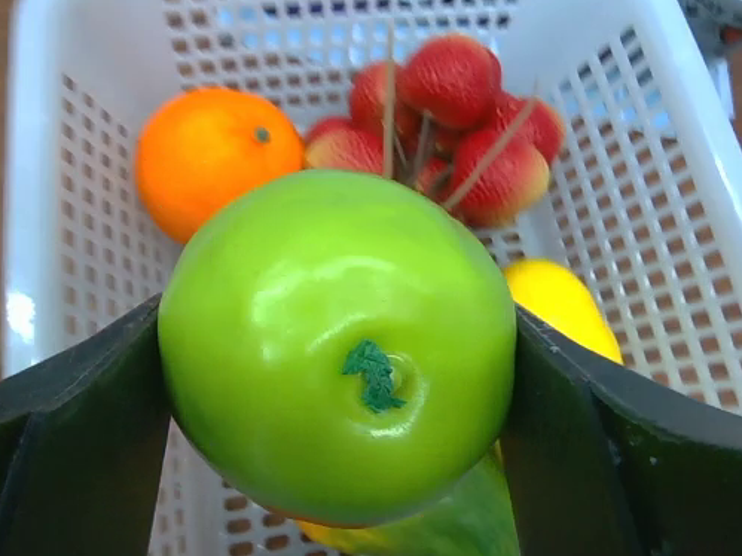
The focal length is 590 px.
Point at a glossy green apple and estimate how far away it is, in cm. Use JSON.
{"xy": [338, 342], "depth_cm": 9.8}
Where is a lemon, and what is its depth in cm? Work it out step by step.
Position in the image: (567, 306)
Edges: (510, 266), (612, 331)
Apparent size = sqrt((612 - 510)**2 + (331 - 266)**2) = 121 px
Real size ~ 4.9 cm
Distance from the camera = focal length * real size / apparent size = 590 * 4.9 / 121 = 23.9 cm
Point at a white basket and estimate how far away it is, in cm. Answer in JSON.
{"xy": [37, 173], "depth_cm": 19.6}
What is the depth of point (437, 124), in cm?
24.9
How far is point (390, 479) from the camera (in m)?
0.101
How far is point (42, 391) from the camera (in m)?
0.086
